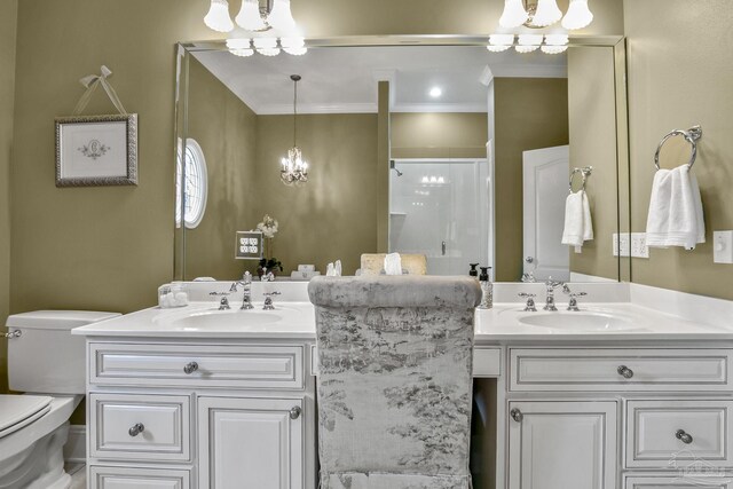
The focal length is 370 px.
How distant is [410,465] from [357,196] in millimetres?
1210

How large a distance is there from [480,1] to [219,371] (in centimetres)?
206

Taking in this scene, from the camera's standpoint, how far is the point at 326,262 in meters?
1.88

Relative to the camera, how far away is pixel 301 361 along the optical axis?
1283 mm

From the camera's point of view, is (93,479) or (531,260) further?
(531,260)

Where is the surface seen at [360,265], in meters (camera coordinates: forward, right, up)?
(1.88, -0.03, -0.10)

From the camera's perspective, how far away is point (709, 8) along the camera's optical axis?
1379 mm

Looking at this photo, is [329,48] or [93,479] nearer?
[93,479]

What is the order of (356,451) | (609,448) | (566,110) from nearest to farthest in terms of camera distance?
(356,451)
(609,448)
(566,110)

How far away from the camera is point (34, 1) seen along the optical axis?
6.51ft

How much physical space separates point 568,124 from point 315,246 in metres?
1.38

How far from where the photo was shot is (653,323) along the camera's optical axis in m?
1.38

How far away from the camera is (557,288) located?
1.84 m

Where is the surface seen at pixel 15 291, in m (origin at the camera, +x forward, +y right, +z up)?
(1.99, -1.86, -0.25)

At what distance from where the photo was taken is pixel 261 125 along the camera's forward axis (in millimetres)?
1892

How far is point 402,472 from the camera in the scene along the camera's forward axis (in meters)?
1.01

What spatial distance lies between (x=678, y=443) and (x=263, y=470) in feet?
4.52

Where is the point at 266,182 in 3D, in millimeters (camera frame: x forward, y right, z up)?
(1891, -506, 312)

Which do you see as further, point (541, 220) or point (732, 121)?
point (541, 220)

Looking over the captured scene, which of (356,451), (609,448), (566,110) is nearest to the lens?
(356,451)

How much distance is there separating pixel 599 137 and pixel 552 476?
152 centimetres

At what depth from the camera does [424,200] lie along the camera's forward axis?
71.3 inches

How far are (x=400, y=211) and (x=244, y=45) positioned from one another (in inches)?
45.3
